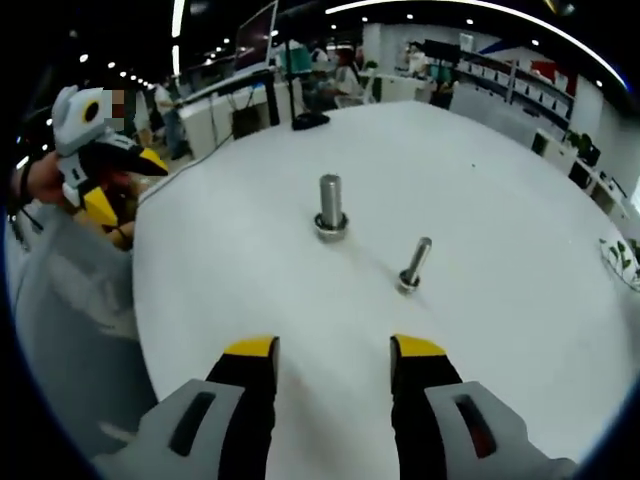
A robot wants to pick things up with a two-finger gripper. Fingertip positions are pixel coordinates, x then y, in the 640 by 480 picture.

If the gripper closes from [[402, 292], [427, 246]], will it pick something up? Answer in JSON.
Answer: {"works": true}

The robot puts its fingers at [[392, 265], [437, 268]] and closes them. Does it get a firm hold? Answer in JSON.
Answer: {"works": true}

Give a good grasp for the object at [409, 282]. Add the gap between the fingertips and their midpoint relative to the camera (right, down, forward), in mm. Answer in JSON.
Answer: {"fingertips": [[409, 242], [421, 296]], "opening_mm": 52, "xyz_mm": [70, 17, 157]}

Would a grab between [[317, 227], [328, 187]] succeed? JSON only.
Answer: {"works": true}

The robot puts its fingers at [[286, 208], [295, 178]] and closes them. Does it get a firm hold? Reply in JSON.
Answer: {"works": false, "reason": "misses"}

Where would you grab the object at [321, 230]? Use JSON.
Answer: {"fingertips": [[304, 204], [359, 205]]}

